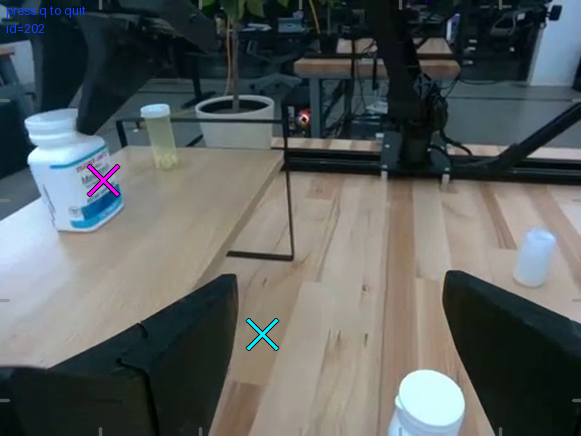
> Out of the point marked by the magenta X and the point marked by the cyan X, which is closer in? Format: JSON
{"estimate": "point marked by the magenta X"}
